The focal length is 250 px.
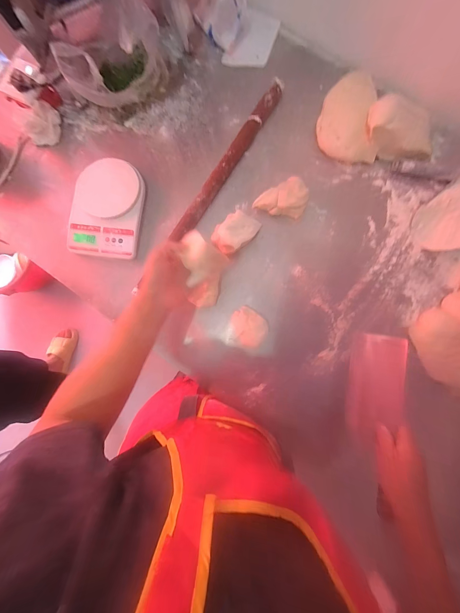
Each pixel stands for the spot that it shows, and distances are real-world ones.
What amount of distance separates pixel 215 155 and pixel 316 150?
23.0 centimetres

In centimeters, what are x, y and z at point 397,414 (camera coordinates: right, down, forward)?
(26.3, 16.9, 38.6)

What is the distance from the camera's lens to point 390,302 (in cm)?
52.1

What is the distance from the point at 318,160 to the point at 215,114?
261 mm

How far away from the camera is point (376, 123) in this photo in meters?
0.469

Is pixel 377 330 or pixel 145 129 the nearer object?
pixel 377 330

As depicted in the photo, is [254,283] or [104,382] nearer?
[104,382]

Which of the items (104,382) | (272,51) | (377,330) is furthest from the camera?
(272,51)

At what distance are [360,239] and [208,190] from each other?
34.4 centimetres

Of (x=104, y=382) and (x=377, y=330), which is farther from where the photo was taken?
(x=377, y=330)

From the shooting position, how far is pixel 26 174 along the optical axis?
58.0 cm

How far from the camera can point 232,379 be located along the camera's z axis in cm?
52.5

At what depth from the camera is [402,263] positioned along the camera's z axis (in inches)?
20.69

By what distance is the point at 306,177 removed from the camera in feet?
1.789

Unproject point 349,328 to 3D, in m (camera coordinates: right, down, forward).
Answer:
(0.252, 0.047, 0.520)

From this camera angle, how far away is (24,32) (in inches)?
16.88

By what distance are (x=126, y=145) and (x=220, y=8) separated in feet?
1.114

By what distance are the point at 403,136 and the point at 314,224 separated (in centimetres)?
23.0

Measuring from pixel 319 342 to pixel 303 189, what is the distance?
322 millimetres

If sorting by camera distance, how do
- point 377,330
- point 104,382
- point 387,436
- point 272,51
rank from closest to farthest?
point 104,382, point 387,436, point 377,330, point 272,51

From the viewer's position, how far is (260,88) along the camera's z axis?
0.561 meters

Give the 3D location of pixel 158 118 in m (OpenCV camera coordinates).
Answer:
(-0.168, -0.441, 0.577)

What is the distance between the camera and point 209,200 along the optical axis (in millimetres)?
527
